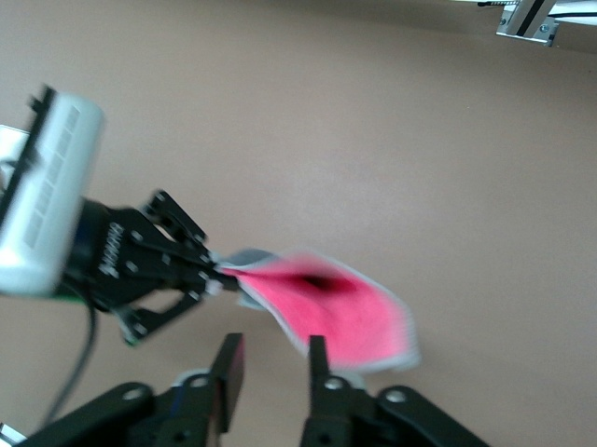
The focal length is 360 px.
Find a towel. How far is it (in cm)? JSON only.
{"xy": [331, 312], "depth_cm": 26.4}
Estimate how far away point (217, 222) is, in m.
0.617
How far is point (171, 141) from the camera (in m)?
0.663
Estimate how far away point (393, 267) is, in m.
0.542
